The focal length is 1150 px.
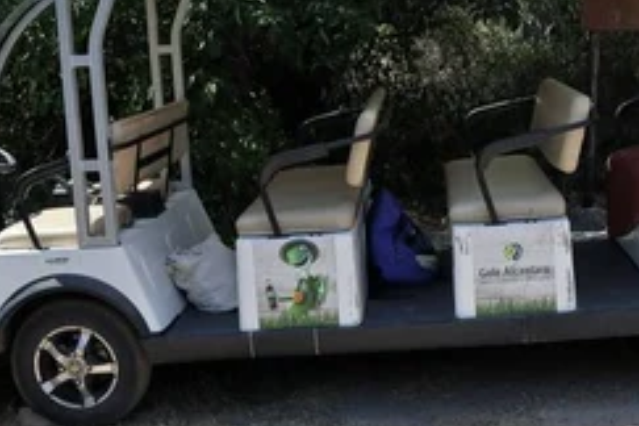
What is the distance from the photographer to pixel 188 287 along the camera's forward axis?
510 cm

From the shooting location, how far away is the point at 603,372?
5192 mm

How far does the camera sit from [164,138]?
5754 millimetres

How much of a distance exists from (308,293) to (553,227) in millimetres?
1041

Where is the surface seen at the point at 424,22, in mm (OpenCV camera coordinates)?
(794, -1442, 8602)

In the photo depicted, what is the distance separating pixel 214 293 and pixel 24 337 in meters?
0.78

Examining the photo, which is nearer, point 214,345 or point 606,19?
point 214,345

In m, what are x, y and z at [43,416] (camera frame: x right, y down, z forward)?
(-1.14, 0.85, 5.05)

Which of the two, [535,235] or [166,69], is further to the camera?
[166,69]

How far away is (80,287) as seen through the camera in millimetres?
4787

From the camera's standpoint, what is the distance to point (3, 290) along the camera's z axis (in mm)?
4860

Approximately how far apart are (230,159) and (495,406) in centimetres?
288

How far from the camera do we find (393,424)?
15.8ft

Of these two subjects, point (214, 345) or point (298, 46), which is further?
point (298, 46)

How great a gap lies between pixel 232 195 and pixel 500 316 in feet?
9.84

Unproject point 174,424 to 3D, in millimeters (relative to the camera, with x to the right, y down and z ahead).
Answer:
(-592, 878, 4965)

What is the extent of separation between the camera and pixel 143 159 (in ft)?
18.0

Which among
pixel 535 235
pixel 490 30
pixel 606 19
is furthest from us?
pixel 490 30

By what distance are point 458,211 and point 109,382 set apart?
162 centimetres

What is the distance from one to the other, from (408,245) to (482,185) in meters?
0.79

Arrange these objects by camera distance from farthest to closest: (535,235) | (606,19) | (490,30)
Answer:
(490,30) → (606,19) → (535,235)

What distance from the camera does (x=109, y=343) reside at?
487cm

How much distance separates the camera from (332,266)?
15.6ft
